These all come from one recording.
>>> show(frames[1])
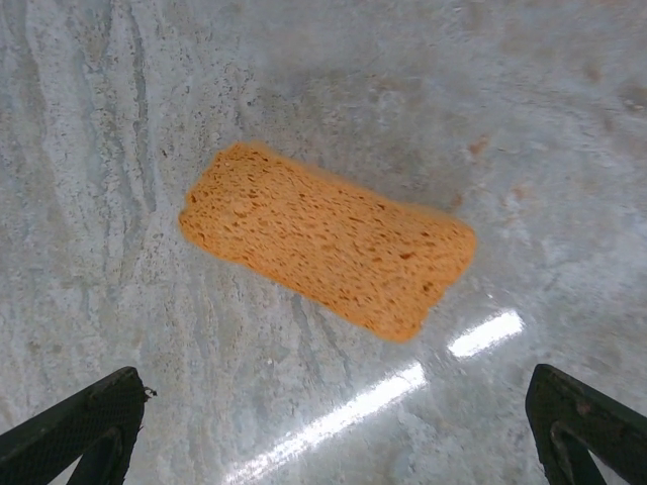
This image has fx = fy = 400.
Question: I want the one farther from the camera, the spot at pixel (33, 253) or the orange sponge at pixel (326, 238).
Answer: spot at pixel (33, 253)

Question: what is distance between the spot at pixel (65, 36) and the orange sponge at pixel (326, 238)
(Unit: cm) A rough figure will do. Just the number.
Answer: 16

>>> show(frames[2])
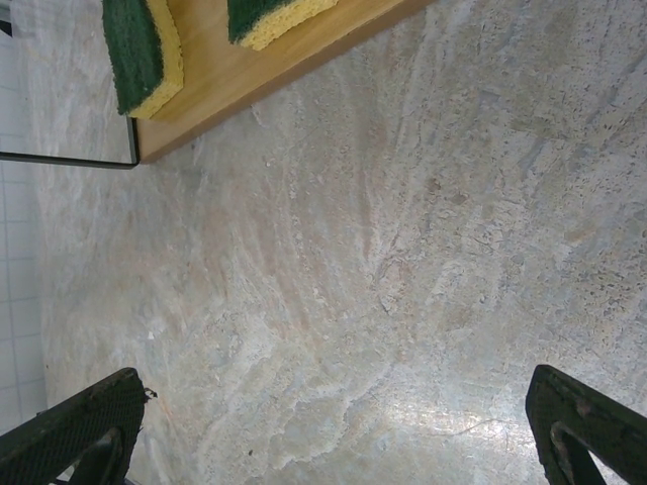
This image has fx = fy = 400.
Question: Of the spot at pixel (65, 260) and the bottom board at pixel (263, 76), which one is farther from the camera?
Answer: spot at pixel (65, 260)

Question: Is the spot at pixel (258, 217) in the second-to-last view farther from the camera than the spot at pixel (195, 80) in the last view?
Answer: nope

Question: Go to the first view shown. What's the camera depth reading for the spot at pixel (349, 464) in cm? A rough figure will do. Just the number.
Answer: 20

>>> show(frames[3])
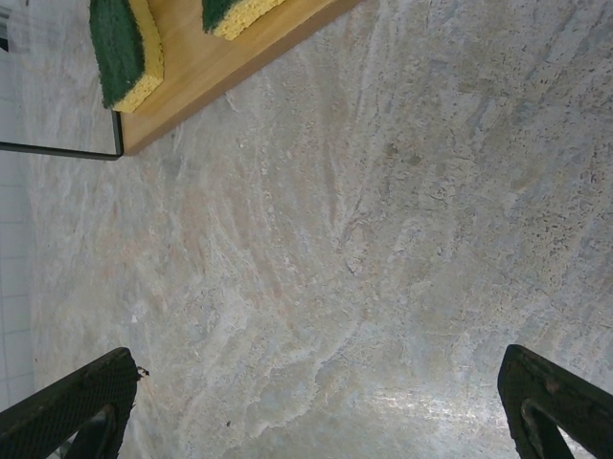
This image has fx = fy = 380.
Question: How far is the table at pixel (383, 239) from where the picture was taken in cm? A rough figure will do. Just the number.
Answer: 19

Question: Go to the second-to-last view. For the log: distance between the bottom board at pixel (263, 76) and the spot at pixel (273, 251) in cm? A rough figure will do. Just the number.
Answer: 11

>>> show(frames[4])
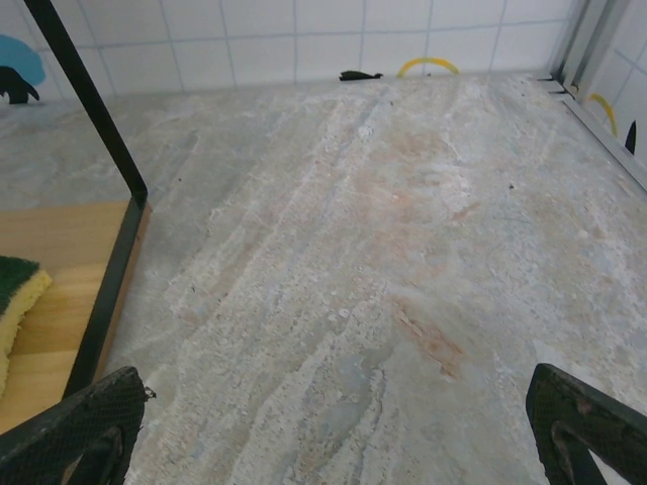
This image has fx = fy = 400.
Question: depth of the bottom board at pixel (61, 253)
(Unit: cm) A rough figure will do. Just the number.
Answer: 25

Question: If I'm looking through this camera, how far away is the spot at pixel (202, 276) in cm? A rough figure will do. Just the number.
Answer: 25

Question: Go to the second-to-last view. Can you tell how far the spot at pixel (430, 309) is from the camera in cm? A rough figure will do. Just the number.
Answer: 17

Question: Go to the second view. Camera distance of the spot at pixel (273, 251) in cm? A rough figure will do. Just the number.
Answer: 25

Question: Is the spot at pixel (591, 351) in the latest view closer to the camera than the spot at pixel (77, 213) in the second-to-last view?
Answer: yep

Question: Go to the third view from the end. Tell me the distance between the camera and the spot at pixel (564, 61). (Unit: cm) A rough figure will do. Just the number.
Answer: 14

